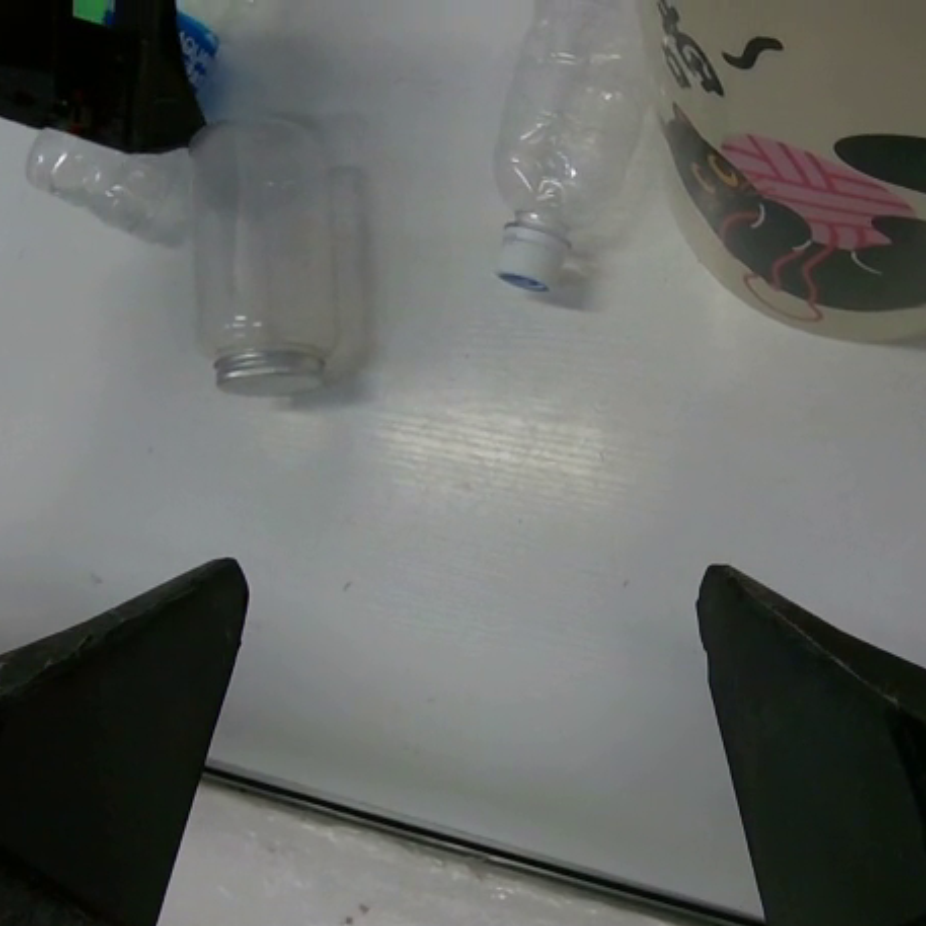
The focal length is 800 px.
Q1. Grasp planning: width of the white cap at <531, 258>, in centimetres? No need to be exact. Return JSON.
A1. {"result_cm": 3}

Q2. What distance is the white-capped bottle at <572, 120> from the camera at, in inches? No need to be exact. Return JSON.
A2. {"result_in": 15}

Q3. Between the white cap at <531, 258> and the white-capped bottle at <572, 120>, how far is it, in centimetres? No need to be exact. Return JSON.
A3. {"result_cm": 9}

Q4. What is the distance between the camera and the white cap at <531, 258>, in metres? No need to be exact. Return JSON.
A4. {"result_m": 0.35}

